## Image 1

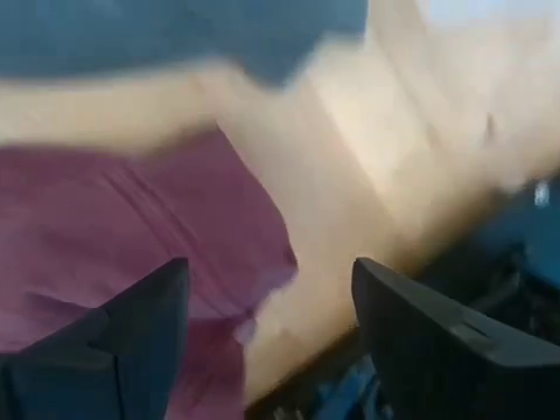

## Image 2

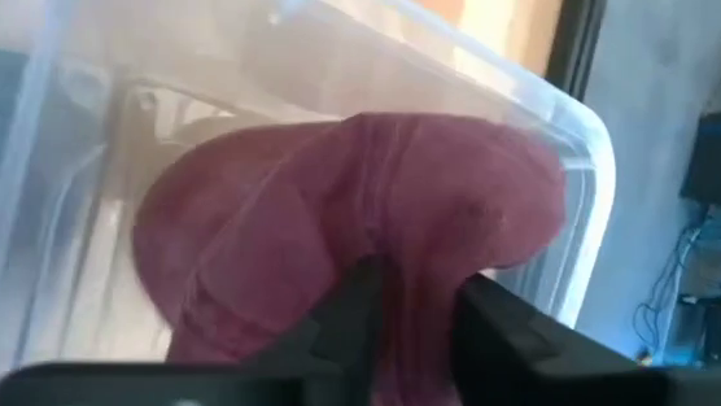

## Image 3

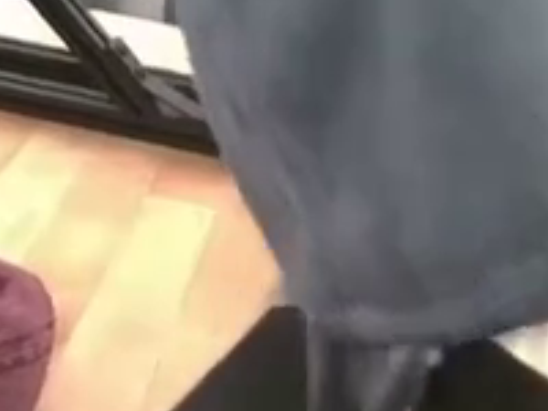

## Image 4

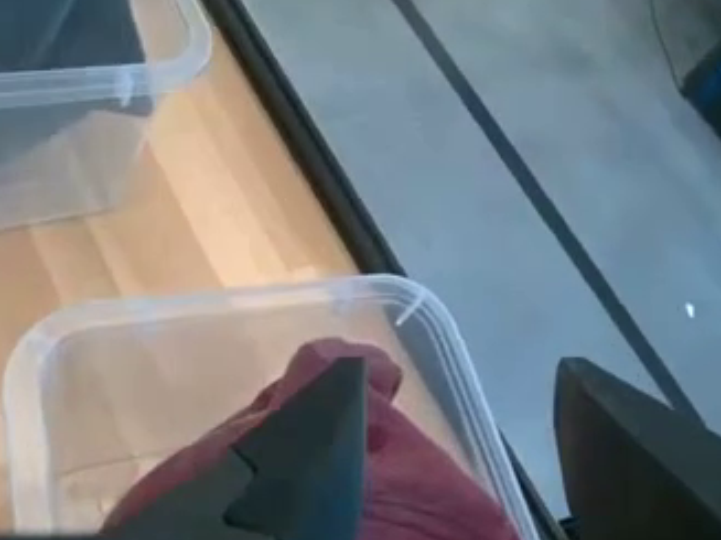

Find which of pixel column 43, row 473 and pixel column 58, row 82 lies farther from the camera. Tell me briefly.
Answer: Looks like pixel column 58, row 82.
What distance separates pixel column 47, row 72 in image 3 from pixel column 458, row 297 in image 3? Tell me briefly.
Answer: Best guess: 0.613 metres.
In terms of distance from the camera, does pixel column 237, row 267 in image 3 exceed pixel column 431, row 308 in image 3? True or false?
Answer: True.
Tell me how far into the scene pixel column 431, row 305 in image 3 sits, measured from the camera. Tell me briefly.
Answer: Estimated at 0.087 metres.
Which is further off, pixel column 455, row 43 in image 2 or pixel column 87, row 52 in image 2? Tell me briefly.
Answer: Pixel column 87, row 52 in image 2 sits farther back.
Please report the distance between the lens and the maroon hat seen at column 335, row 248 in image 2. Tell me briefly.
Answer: Around 0.105 metres.
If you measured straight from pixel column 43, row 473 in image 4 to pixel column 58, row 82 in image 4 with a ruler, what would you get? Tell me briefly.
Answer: It's about 0.172 metres.
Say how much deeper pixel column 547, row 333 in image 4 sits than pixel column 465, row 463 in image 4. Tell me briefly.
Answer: That's about 1.433 metres.
